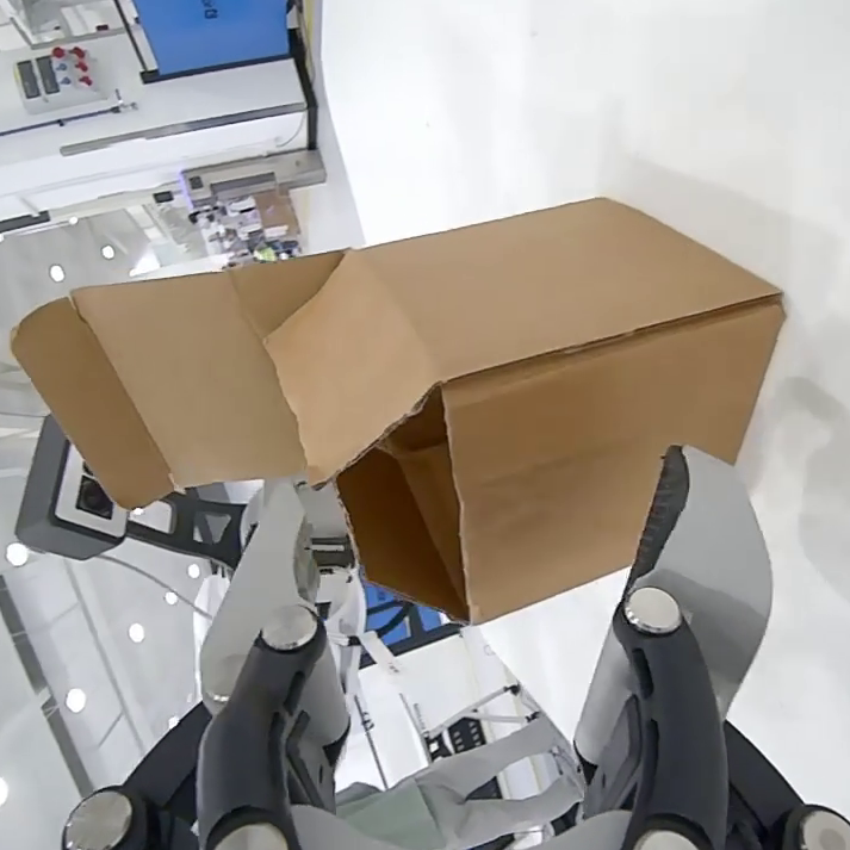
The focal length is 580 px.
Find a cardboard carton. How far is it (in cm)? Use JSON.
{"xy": [494, 389], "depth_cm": 10.9}
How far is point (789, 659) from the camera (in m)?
0.161
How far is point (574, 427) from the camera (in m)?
0.121
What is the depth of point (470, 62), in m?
0.238
